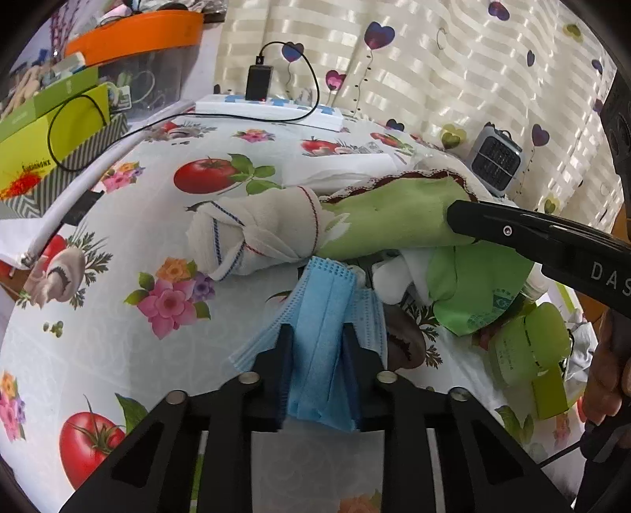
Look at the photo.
From the image, the width of the white cloth seen at 235,236 is estimated at 4.2 centimetres.
The estimated depth of the green cloth seen at 474,282 from the camera is 14.1 centimetres.
The depth of the blue face mask seen at 325,300 is 11.1 centimetres.
